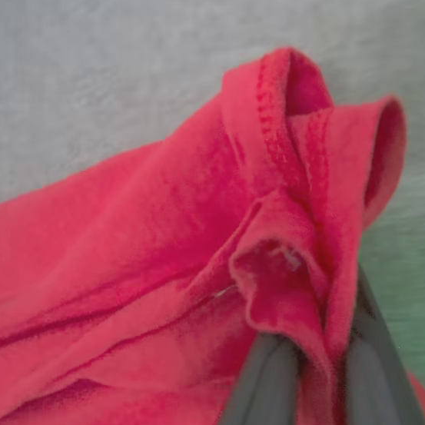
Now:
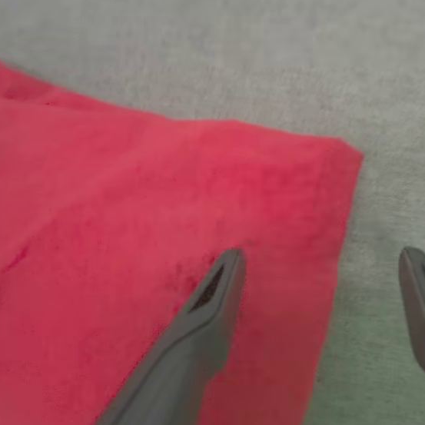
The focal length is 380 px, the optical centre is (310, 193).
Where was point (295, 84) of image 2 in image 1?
[94, 91]
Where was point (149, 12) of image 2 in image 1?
out of view
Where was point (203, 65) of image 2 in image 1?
[2, 114]
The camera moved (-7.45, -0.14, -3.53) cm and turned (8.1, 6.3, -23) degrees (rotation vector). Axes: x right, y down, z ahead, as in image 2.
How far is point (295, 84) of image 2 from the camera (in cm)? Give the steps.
Same point in image 1: (94, 91)
Lens distortion: small
Corrected for the turn = (94, 91) rotated by (-8.1, -6.3, 23) degrees = (96, 56)
Disparity in x = 96 - 295 = -199 px
Pixels from centre = 96 - 310 = -214 px
Depth = (focal length * move right - pixels from centre * move ahead) / disparity = (380 * (-7.45) - (-214) * (-3.53)) / (-199) = (-2831 - 755.42) / (-199) = -3586.42 / (-199) = 18.0 cm
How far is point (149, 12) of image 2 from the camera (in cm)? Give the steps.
Same point in image 1: out of view, so can't triangulate
Depth ~ 19.9 cm
